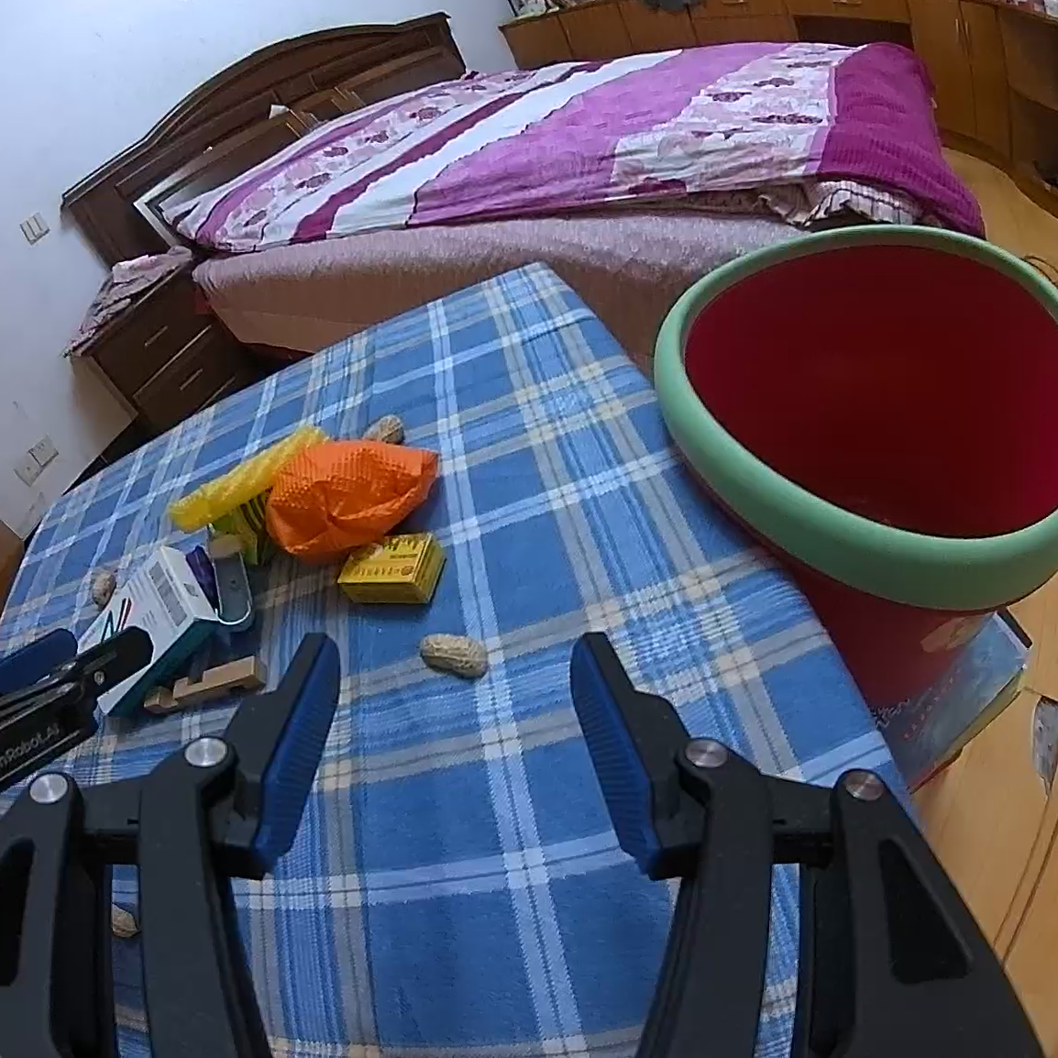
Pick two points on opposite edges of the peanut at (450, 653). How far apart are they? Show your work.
Physical span ≈ 2.8 cm
Edge pixels: (419, 646), (489, 663)
Apparent span = sqrt((489 - 419)^2 + (663 - 646)^2) = 72 px
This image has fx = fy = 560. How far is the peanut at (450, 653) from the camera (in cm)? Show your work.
Depth = focal length * physical span / apparent span = 560 * 2.8 / 72 = 21.8 cm
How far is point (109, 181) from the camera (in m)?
1.473
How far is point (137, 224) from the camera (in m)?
1.611
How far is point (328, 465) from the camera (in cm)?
24.4
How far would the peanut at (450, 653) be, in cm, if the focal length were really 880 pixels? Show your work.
Depth = focal length * physical span / apparent span = 880 * 2.8 / 72 = 34.2 cm
